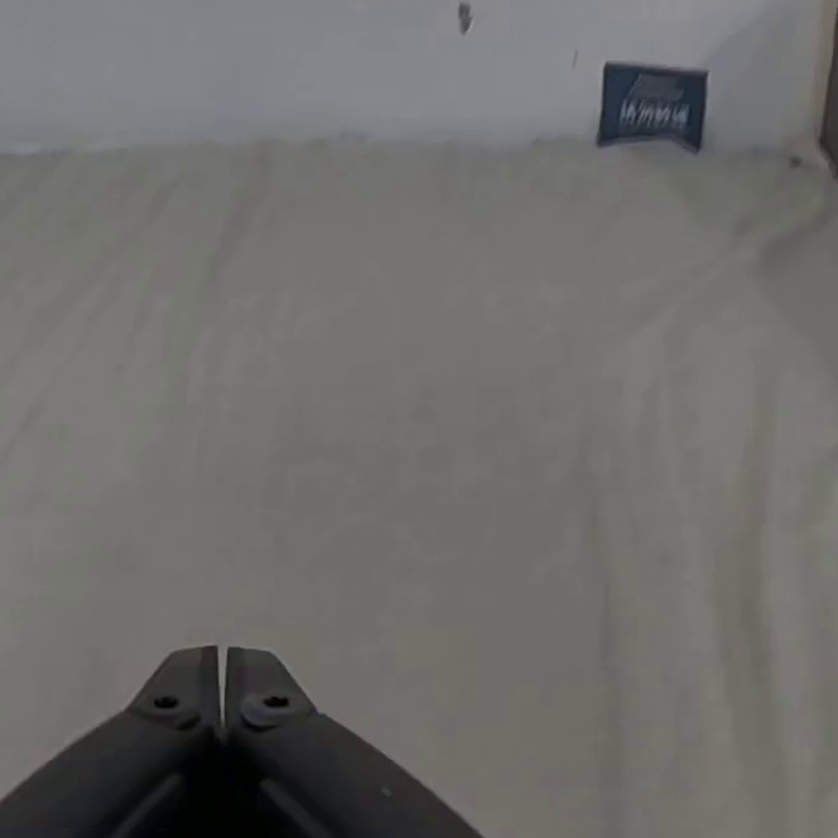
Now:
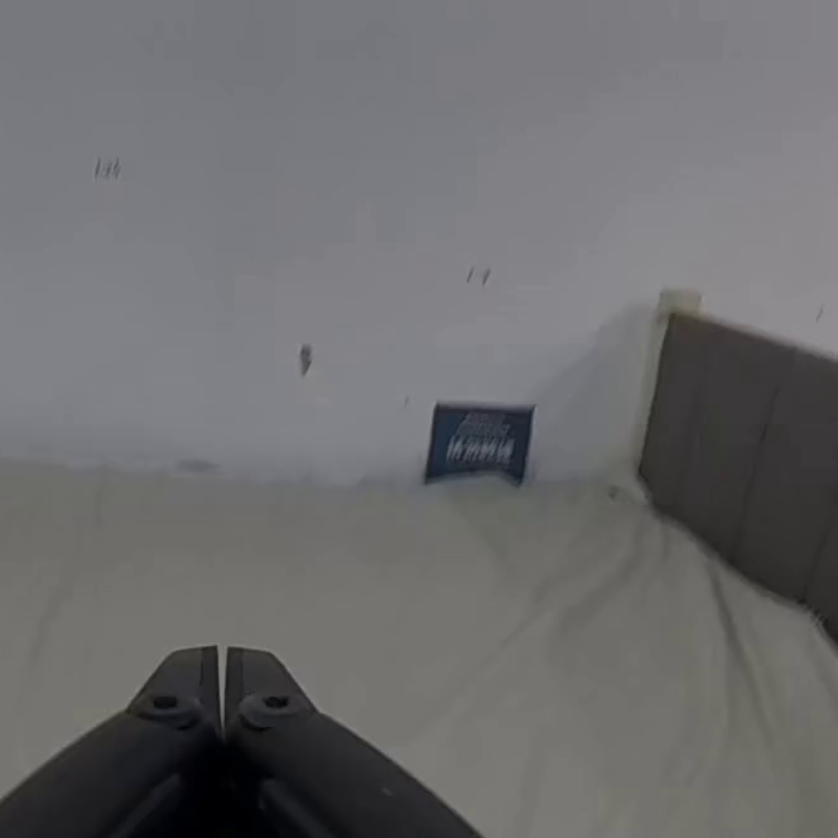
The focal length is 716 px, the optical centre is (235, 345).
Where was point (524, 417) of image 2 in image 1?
[697, 81]
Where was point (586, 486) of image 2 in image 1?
[766, 156]
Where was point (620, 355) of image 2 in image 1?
[792, 20]
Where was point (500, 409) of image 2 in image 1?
[672, 72]
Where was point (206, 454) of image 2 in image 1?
[366, 125]
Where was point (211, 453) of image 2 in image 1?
[371, 124]
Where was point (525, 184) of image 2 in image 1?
out of view
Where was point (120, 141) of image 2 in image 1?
out of view
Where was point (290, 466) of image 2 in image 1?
[455, 133]
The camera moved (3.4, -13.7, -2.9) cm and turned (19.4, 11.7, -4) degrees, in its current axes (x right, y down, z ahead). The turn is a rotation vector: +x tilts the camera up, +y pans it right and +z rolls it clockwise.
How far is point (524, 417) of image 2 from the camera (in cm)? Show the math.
In image 1: (697, 81)
Lens distortion: too large to triangulate
Depth ≈ 115.7 cm
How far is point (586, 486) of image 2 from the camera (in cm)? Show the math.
In image 1: (766, 156)
Lens distortion: too large to triangulate
Depth ≈ 107.5 cm
